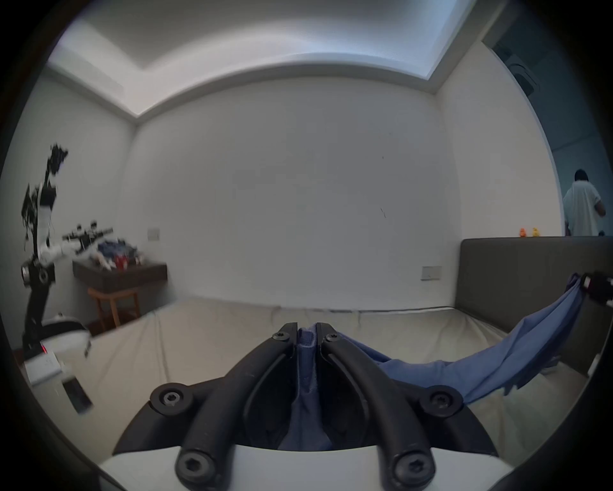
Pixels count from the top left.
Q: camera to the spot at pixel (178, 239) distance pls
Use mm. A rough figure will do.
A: I'd say 1187 mm.
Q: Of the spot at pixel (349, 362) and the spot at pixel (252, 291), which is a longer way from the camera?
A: The more distant is the spot at pixel (252, 291).
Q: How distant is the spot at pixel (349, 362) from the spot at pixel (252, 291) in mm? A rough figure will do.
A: I'd say 1174 mm.
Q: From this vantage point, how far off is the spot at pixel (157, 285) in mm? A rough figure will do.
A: Roughly 1212 mm from the viewpoint.
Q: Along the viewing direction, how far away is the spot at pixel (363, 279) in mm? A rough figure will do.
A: It's about 1095 mm away.
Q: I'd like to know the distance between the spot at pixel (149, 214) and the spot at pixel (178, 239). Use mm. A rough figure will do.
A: Best guess: 466 mm.
